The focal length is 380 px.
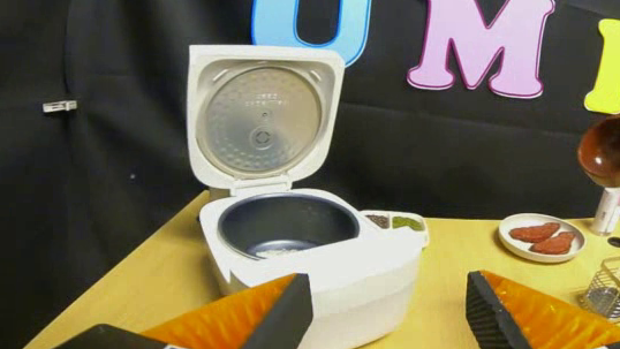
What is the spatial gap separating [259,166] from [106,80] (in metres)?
0.621

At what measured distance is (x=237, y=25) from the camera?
81.5cm

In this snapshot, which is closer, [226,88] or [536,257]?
[226,88]

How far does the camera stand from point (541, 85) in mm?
755

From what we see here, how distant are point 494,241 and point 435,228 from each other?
0.470 feet

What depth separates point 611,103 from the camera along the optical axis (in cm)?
73.9

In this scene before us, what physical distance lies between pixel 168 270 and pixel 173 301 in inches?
3.69

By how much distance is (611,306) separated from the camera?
1.324 feet

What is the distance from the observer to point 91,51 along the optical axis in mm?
859

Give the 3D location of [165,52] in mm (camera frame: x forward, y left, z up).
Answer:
(855, 389, 331)

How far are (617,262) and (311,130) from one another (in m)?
0.675

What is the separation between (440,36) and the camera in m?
0.764

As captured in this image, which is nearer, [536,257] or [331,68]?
[331,68]

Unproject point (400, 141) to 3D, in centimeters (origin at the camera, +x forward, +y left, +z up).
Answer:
(87.8, -22.0, 9.1)

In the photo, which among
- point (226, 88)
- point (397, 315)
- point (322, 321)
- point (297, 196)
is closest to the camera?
point (322, 321)

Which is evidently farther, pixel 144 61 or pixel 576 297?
pixel 144 61

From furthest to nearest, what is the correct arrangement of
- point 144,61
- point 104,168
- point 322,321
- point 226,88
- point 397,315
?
point 104,168 → point 144,61 → point 226,88 → point 397,315 → point 322,321

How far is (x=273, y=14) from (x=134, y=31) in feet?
1.296

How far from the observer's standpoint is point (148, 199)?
3.315 ft

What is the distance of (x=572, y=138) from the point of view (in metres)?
0.783

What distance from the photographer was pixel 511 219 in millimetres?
786

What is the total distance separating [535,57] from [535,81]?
7.1 cm

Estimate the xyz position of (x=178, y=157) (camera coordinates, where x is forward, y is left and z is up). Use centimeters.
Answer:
(96.1, 36.1, 3.9)
